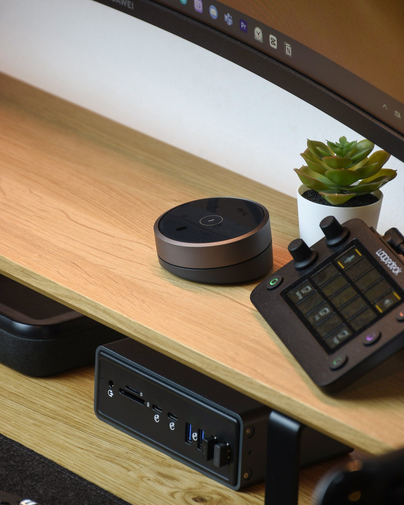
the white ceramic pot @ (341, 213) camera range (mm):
726
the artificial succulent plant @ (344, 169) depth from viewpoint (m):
0.712
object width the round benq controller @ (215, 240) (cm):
9.0
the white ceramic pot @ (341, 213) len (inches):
2.5
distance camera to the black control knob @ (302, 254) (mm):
655
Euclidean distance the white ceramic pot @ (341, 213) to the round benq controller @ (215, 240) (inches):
4.1
